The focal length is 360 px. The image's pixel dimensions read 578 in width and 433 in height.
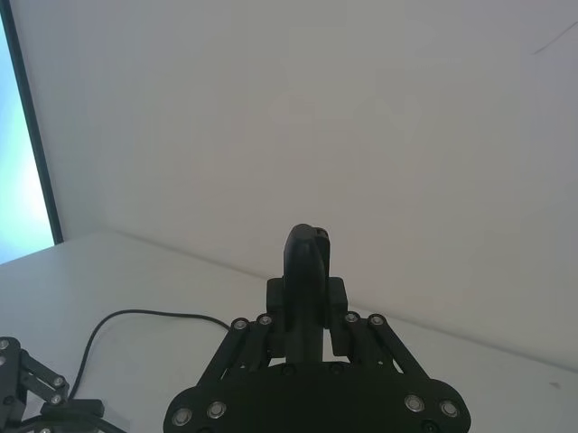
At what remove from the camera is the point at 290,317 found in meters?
0.154

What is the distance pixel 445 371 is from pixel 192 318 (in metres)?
0.348

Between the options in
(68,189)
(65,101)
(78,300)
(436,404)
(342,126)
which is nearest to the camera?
(436,404)

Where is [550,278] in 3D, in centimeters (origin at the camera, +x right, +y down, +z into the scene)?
(31.2, 7.4, 42.1)

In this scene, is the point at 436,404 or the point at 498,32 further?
the point at 498,32

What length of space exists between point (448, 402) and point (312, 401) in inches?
1.51

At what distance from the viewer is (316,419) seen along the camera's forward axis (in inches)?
3.72

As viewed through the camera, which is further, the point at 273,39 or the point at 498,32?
the point at 273,39

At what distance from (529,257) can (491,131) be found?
161 mm

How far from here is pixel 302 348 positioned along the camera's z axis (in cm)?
15.3

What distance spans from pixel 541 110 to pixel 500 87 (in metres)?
0.047

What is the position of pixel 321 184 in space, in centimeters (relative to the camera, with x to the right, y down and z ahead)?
(4.4, -4.7, 51.7)

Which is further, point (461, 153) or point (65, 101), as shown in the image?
point (65, 101)

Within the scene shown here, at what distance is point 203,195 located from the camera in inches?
24.91

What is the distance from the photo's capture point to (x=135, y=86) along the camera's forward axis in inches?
24.13

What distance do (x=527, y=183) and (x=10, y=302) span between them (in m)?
0.739

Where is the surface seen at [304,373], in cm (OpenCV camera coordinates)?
(0.4, 4.9, 11.0)

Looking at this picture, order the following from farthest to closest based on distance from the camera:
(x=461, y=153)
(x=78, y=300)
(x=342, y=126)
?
(x=78, y=300)
(x=342, y=126)
(x=461, y=153)

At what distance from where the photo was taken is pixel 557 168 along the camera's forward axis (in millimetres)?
377

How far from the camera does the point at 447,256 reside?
470 millimetres

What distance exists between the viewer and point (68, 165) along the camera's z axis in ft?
2.571

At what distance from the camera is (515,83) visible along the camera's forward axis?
1.207ft

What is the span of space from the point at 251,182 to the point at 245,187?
0.054ft
